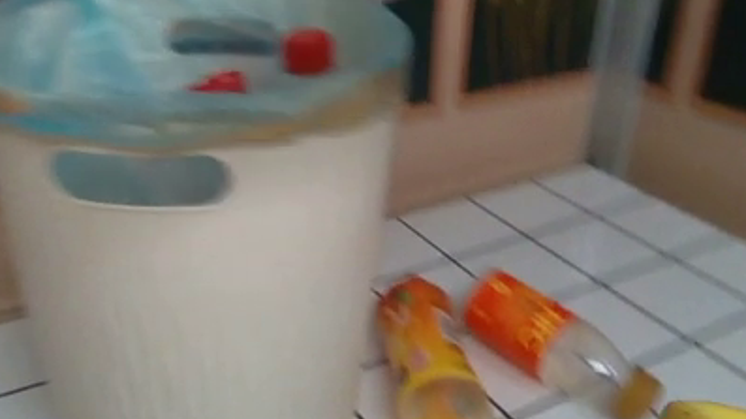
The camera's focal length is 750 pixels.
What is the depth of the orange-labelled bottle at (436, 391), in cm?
52.7
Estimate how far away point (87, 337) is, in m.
0.413
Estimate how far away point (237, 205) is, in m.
0.360
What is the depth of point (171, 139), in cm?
32.9
